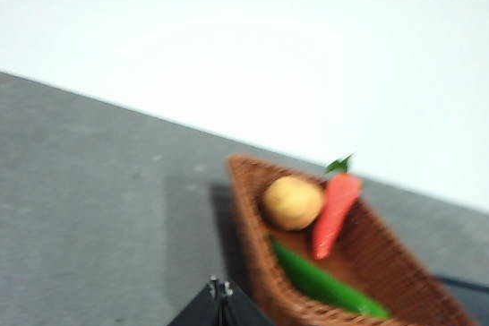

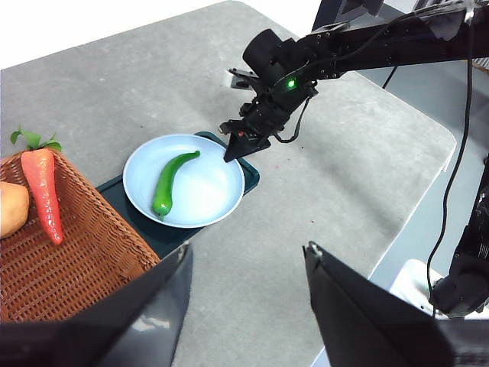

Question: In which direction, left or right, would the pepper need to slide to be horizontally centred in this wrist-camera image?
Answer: right

